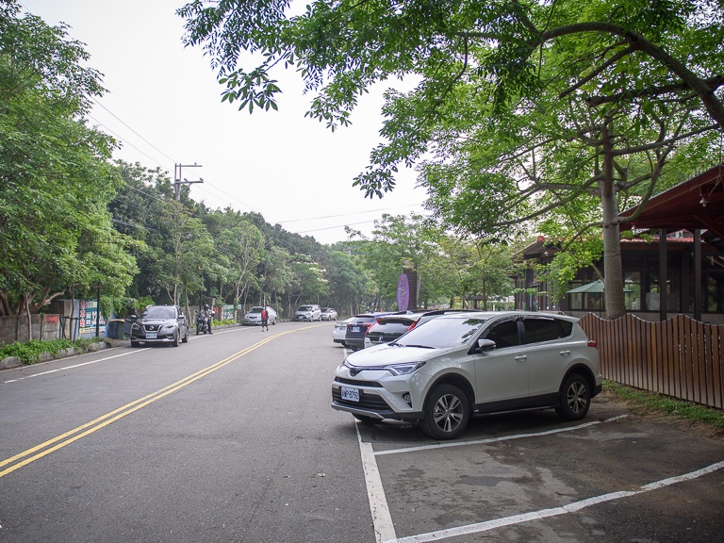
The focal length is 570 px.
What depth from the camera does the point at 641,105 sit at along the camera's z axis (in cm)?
654

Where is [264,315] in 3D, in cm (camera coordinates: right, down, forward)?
(-654, 293, 3804)

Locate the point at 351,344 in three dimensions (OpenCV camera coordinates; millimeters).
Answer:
(-428, 2775, 21747)

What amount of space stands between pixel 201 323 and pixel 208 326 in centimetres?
51

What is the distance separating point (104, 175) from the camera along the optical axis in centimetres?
1562

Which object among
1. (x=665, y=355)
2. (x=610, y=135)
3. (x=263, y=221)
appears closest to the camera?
(x=665, y=355)

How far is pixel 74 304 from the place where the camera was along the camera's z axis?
23.2 meters

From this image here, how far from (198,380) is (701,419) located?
9.54m

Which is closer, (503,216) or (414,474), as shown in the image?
(414,474)

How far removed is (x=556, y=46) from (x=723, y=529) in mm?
8207

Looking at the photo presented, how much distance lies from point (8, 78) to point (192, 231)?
21856mm

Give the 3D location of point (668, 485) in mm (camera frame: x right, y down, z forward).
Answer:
(3018, 2116, 5781)

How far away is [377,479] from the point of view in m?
5.72

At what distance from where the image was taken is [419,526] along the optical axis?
452 centimetres

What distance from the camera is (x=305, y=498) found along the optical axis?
507 centimetres

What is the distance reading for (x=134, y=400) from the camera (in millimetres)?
9966

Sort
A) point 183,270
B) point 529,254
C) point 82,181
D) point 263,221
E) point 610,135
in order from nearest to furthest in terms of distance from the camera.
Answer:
point 610,135
point 82,181
point 529,254
point 183,270
point 263,221

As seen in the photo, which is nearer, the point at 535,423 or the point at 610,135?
the point at 535,423

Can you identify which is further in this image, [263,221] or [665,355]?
[263,221]

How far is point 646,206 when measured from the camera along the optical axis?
38.9 feet

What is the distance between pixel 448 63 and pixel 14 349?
14.8 m

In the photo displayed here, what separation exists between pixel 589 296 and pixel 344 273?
47973 mm

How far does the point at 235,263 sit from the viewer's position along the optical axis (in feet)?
152
